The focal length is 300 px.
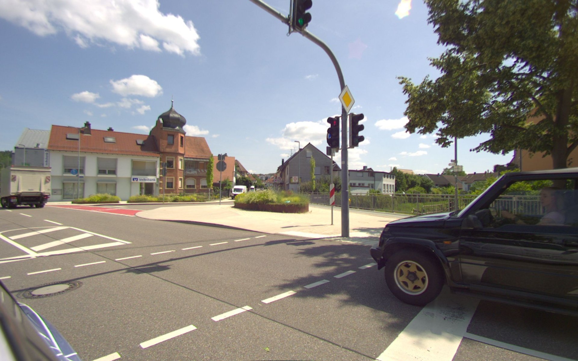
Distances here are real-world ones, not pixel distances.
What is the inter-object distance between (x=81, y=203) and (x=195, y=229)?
1020 inches

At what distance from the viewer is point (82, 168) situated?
36.9 meters

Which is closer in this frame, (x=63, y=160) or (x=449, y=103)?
(x=449, y=103)

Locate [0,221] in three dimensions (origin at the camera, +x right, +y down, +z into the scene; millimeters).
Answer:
(-13137, 1890, 13871)

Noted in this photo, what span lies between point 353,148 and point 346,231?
8.82 ft

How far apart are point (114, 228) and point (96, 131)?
37342 millimetres

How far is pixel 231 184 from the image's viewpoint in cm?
6301

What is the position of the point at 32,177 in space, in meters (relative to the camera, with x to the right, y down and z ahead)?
(-18.58, -0.11, 22.19)

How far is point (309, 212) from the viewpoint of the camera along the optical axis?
1886 centimetres

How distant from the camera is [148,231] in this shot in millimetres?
10377

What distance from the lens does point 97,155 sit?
37.8 metres

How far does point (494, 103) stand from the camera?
9.33 m

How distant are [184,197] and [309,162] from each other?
2317 cm

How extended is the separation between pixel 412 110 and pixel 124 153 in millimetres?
38207

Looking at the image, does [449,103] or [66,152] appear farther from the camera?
[66,152]

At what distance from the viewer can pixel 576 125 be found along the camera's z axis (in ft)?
24.0

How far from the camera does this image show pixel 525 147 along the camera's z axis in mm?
8575

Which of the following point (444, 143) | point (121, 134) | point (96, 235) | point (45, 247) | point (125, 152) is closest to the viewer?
point (45, 247)

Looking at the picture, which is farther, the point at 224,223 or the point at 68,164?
the point at 68,164

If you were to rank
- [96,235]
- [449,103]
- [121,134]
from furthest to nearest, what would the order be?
[121,134]
[96,235]
[449,103]

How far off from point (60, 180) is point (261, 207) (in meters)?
31.9

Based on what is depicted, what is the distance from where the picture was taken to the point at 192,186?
1811 inches

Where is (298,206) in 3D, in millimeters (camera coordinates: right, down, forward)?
(787, 1480, 16785)
